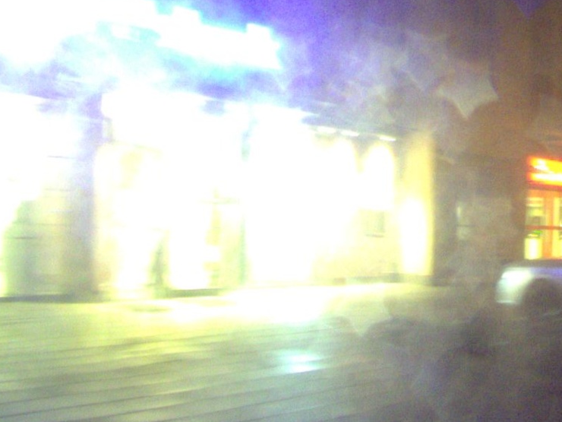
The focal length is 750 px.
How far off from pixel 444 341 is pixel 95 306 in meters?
4.42

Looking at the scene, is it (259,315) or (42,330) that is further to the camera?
(259,315)

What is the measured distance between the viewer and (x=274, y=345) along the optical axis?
26.1 ft

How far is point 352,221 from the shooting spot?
14.6 m

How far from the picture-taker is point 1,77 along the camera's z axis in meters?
8.79

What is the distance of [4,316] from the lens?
8.67m

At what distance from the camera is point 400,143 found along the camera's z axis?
50.8 ft

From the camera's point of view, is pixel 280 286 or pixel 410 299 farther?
pixel 280 286

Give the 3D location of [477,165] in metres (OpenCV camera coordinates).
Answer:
(4.20, -0.94, 16.23)

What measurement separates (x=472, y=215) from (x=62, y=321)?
33.1 feet

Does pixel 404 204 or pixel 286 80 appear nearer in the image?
pixel 286 80

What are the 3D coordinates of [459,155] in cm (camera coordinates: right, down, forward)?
(372, -111, 1579)

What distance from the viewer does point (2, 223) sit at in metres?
10.1

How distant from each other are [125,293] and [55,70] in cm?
381

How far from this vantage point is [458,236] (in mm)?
18672

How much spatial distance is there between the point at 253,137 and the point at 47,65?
377cm

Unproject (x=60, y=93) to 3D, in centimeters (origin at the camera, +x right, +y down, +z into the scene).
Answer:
(-317, -162, 1079)

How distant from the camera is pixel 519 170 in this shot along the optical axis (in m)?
17.2

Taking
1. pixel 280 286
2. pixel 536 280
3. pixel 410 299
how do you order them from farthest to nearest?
pixel 280 286
pixel 410 299
pixel 536 280

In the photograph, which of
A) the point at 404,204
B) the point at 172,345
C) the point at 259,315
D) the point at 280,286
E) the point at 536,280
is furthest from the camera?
the point at 404,204

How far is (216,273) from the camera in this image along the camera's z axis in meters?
11.7

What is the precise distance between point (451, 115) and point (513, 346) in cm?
862

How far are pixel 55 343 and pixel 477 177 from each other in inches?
441
